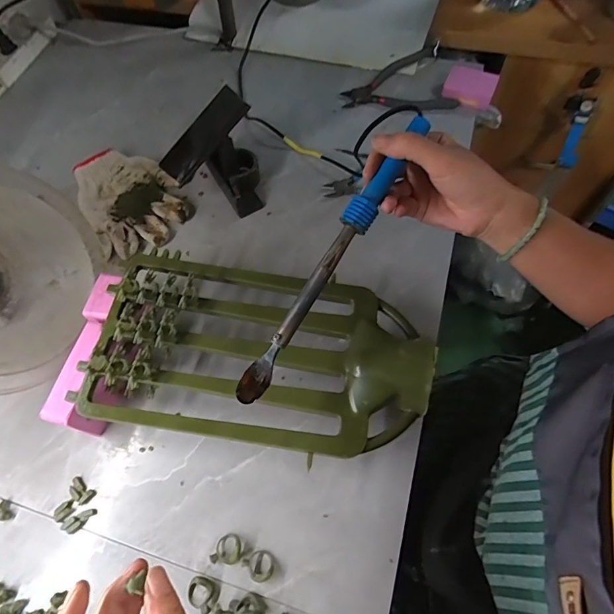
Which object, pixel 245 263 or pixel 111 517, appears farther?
pixel 245 263

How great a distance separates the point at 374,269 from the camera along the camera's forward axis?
53.0 cm

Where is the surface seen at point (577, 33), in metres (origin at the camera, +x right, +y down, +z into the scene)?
(0.447, -0.452, 0.694)

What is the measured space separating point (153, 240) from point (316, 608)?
46.3 centimetres

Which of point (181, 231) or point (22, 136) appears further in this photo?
point (22, 136)

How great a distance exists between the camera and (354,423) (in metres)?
0.40

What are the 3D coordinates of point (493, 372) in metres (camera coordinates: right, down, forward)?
(0.231, 0.080, 0.518)

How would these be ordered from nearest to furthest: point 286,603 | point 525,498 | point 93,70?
point 525,498 → point 286,603 → point 93,70

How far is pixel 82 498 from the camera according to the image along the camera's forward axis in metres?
0.43

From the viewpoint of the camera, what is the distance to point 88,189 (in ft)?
2.01

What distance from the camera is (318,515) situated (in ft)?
1.35

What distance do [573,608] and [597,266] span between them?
0.921ft

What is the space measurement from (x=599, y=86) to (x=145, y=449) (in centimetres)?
90.6

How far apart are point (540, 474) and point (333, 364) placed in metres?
0.20

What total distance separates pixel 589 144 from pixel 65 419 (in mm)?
950

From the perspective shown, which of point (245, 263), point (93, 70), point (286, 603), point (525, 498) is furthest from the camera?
point (93, 70)

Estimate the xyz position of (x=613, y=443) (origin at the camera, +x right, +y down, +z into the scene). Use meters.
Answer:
(0.184, 0.082, 0.252)

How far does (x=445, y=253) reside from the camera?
1.738 ft

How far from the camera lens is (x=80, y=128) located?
73.7cm

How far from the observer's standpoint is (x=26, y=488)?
441 mm

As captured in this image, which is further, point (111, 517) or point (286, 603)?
point (111, 517)

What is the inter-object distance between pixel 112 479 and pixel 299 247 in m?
0.34

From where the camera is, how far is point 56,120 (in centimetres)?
73.9
